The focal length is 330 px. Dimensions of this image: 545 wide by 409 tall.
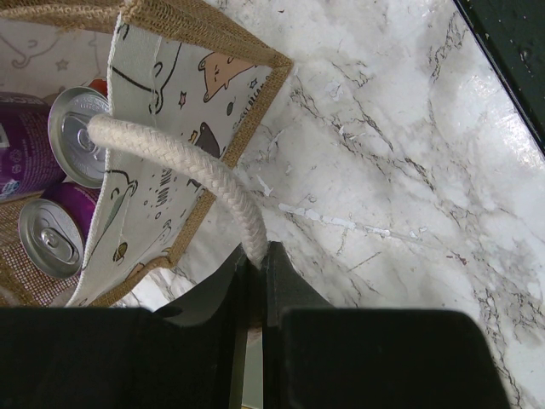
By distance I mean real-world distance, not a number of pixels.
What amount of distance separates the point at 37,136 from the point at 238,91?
0.12 meters

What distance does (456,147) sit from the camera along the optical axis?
0.738 feet

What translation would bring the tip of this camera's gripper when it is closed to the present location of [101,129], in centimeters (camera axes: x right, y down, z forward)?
(-5.2, -4.5, -3.7)

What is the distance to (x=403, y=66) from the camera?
0.731ft

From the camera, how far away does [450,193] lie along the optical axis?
0.23 metres

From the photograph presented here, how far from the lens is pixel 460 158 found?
8.89 inches

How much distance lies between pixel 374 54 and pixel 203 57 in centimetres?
12.6

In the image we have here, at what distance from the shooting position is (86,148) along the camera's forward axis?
0.587 ft

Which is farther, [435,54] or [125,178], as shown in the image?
[435,54]

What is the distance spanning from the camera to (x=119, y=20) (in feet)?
0.36

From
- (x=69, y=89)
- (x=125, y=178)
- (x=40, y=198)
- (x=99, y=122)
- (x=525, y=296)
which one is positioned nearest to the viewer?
(x=99, y=122)

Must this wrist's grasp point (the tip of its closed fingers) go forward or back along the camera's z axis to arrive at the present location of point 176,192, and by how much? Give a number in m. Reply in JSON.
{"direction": "forward", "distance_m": 0.065}

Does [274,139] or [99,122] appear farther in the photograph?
[274,139]

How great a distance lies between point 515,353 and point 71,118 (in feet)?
1.10

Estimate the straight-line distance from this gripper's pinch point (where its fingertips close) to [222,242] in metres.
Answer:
0.16

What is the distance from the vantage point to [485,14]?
0.20m

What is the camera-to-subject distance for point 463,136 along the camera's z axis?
22.2 centimetres

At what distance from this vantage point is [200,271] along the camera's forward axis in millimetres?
321

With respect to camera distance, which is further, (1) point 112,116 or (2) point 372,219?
(2) point 372,219

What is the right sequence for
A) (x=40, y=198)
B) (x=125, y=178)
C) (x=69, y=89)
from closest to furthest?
(x=125, y=178) → (x=69, y=89) → (x=40, y=198)

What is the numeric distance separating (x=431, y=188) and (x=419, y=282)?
74mm

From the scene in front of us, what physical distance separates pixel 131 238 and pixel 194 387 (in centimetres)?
15.8

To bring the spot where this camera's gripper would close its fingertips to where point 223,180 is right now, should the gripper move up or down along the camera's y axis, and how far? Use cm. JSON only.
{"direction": "up", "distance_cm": 2.8}

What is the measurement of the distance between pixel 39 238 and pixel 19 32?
12.9cm

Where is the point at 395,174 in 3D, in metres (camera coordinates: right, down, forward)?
(0.087, -0.025, 0.242)

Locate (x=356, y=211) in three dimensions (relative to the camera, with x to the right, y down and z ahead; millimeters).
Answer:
(62, 2, 258)

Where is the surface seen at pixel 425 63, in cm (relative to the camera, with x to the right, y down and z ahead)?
(9.9, -9.6, 21.8)
